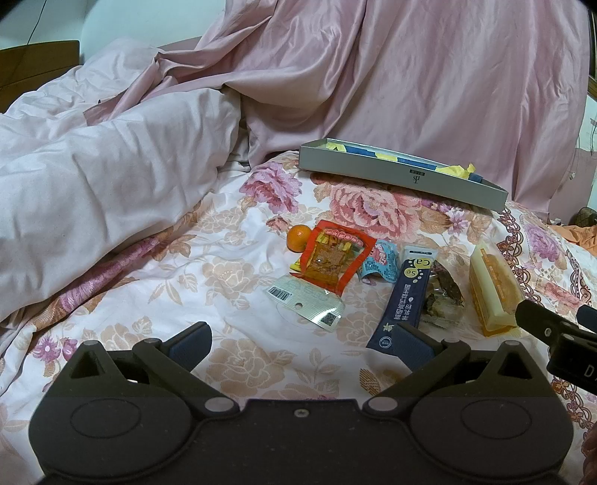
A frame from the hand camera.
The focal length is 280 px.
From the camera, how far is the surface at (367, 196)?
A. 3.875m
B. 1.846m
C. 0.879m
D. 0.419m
D.
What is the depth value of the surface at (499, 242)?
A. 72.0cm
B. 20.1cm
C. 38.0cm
C.
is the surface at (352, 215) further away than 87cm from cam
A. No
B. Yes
A.
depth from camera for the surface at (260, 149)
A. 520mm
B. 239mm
A.
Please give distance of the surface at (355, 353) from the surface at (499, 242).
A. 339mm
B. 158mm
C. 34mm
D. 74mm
A.
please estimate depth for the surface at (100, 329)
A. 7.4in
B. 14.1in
A.
